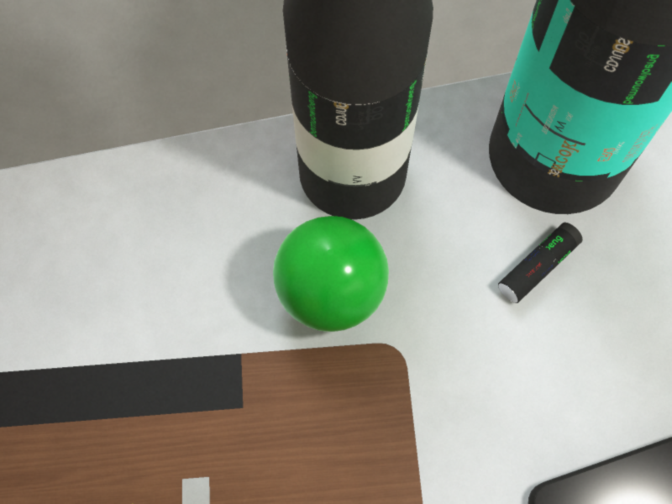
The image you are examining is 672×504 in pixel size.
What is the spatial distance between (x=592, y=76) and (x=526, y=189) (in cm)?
10.8

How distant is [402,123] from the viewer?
14.23 inches

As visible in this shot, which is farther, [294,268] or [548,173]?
[548,173]

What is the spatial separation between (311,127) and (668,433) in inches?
8.99

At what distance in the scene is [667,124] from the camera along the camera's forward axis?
0.46 meters

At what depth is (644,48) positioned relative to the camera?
0.990ft

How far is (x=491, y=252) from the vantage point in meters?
0.43

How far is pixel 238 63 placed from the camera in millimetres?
753

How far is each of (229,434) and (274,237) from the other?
4.20 inches

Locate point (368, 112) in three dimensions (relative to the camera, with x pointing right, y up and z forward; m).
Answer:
(0.014, 0.058, 0.337)

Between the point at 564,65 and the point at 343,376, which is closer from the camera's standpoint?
the point at 564,65

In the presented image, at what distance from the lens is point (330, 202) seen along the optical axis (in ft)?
1.39

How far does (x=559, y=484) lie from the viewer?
378 millimetres

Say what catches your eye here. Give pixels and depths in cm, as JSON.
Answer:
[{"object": "ball", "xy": [331, 274], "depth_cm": 36.8}]

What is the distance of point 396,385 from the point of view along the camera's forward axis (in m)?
0.40

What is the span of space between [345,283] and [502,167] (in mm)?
123

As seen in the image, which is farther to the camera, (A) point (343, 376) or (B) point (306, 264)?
(A) point (343, 376)

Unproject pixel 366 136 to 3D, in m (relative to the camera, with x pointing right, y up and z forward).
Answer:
(0.014, 0.051, 0.356)
